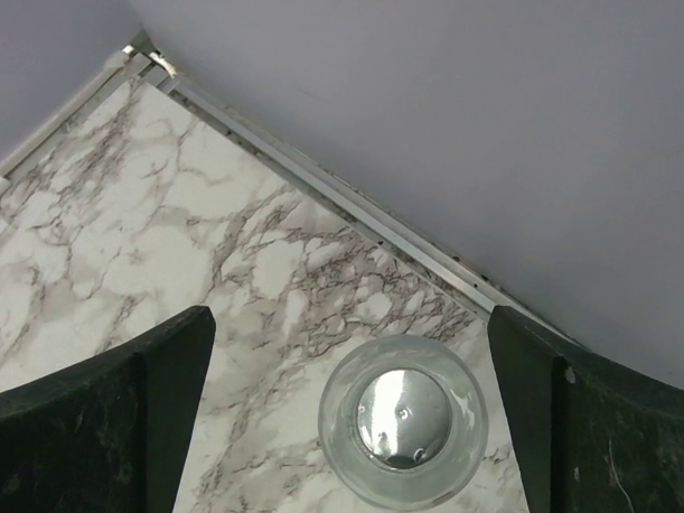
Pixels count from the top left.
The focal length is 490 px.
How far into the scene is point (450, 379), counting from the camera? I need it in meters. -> 0.371
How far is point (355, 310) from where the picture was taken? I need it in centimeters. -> 41.6
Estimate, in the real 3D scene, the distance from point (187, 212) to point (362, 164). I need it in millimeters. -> 171
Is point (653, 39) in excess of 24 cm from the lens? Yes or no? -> no
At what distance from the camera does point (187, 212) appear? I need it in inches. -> 18.3
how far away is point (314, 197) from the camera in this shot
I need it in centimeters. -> 45.8
